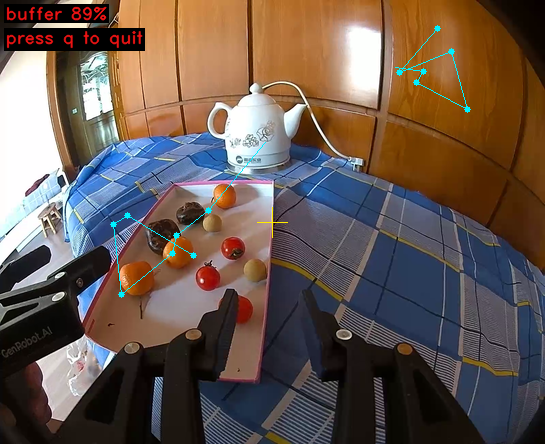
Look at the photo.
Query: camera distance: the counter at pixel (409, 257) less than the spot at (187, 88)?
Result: Yes
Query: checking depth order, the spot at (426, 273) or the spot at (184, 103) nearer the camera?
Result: The spot at (426, 273) is nearer.
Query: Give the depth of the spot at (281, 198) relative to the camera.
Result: Close to 342 millimetres.
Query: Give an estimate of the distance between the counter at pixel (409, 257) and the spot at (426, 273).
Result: ~39 millimetres
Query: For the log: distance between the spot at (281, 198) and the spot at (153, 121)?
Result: Straight line: 988 millimetres.
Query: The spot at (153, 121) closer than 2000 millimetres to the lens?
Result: Yes
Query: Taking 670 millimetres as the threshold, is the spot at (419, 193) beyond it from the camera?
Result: No
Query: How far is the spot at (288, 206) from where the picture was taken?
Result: About 330 millimetres.
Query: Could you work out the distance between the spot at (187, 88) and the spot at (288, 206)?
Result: 713 millimetres
